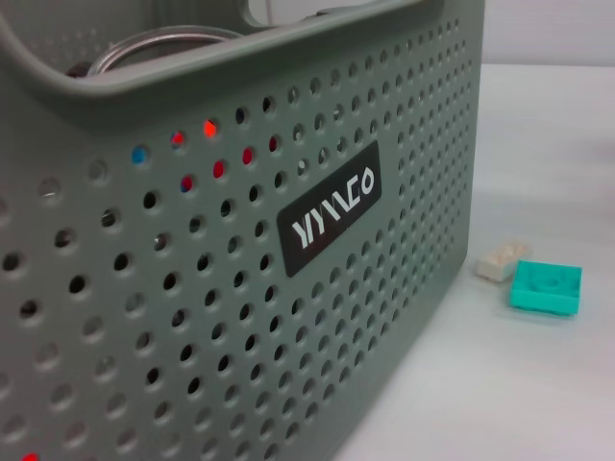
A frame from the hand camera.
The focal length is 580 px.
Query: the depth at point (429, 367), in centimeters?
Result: 27.1 cm
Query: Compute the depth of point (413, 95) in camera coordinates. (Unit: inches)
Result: 8.6 in
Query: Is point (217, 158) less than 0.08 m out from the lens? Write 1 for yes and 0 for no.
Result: 0
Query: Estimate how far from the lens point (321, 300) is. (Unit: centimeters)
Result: 18.7 cm
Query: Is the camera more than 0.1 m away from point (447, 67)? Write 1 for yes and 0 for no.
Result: 1
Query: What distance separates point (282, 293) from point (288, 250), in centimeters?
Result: 1.3 cm
